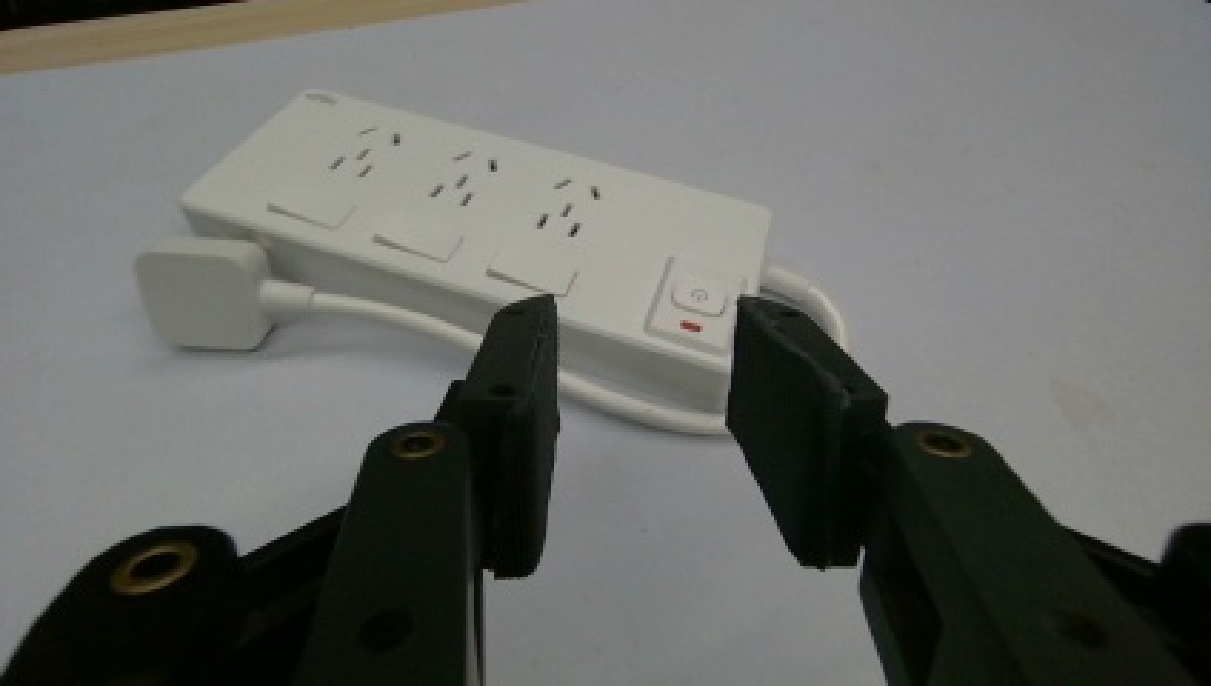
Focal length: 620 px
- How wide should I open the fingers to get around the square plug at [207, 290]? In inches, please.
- Around 1.5 in across.
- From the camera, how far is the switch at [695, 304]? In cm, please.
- Roughly 21.1 cm.
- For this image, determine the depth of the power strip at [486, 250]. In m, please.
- Close to 0.222 m.
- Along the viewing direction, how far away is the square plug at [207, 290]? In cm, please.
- Close to 20.1 cm.
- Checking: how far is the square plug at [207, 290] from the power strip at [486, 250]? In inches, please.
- approx 3.6 in
